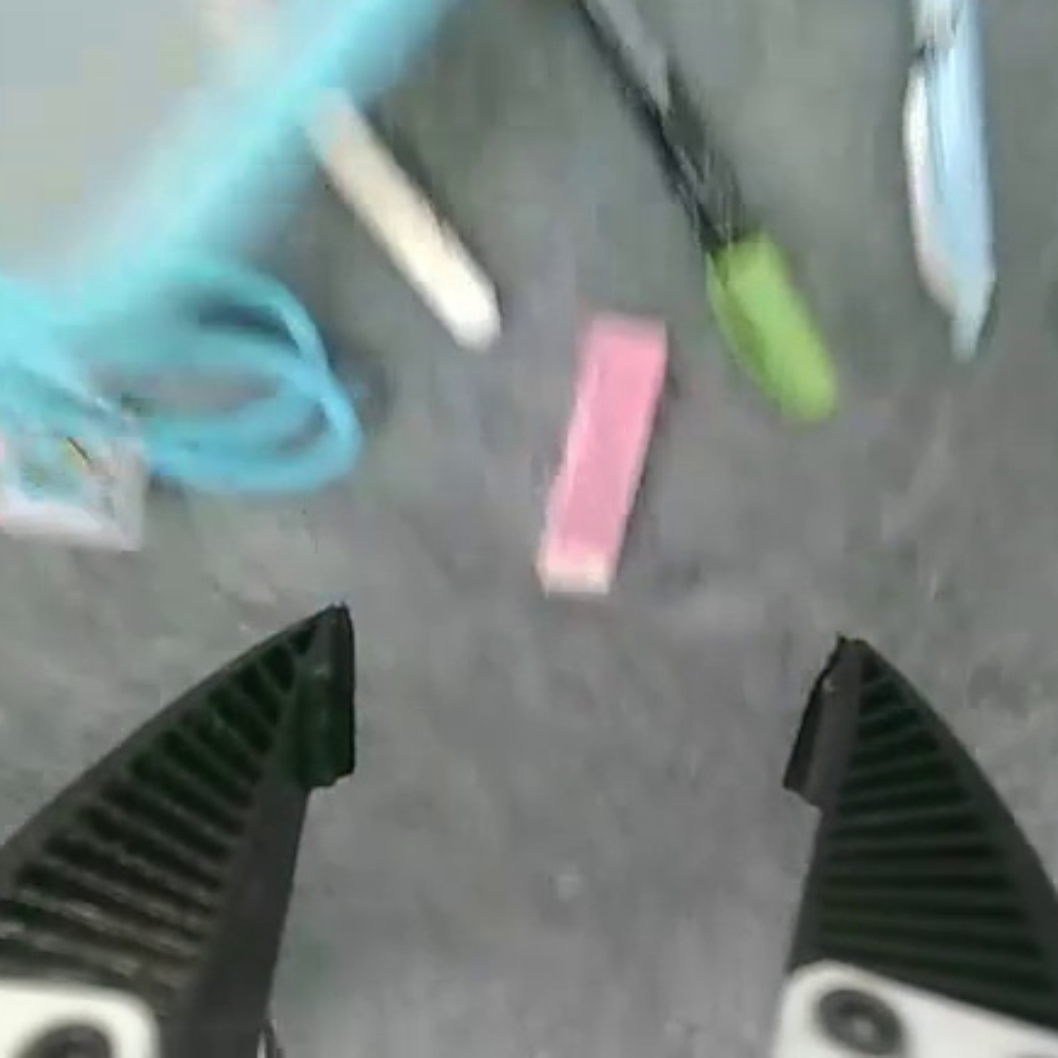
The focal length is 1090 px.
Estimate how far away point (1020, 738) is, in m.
0.27
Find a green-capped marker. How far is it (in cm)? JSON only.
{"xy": [700, 195], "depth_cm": 23.5}
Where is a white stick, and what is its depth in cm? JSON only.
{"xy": [396, 222], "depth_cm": 22.6}
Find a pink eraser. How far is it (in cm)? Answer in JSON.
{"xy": [603, 452], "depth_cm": 23.8}
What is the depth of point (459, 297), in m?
0.23
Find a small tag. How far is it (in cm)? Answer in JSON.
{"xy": [57, 488], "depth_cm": 24.3}
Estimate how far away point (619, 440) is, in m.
0.24
